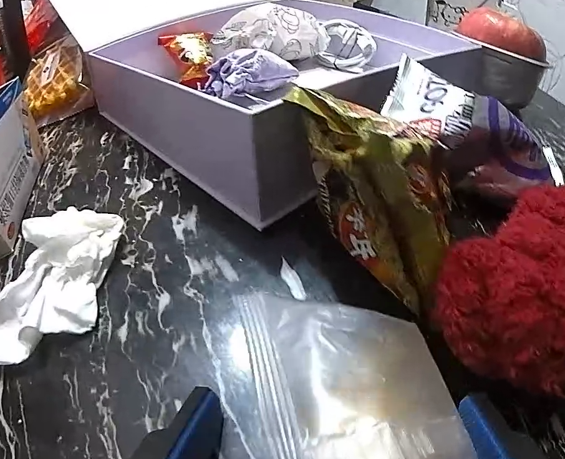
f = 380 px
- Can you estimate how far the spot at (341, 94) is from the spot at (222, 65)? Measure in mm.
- 122 millimeters
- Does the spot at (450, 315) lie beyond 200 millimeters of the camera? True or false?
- false
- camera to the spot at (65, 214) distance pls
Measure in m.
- 0.172 meters
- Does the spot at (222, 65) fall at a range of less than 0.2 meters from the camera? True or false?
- false
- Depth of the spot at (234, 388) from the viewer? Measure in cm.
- 12.5 centimeters
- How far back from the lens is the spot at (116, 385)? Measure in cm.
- 12.7 centimeters
